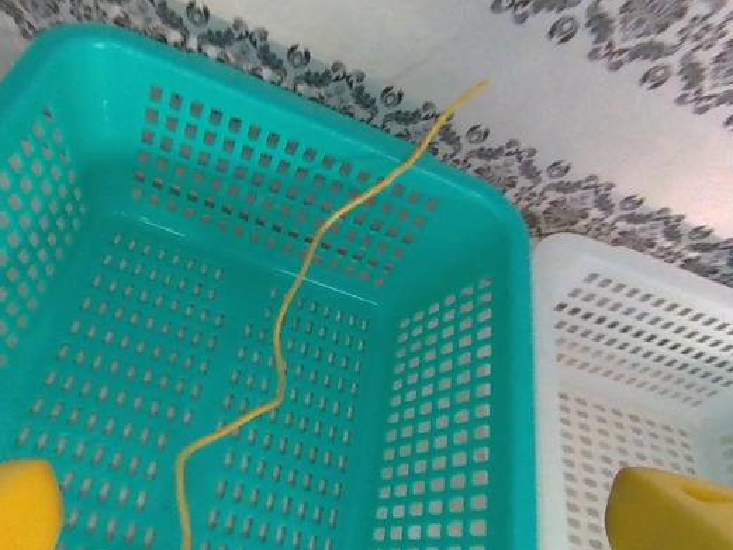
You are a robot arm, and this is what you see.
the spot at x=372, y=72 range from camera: 32 centimeters.
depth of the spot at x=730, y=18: 28 centimeters.
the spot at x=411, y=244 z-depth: 33 centimeters.
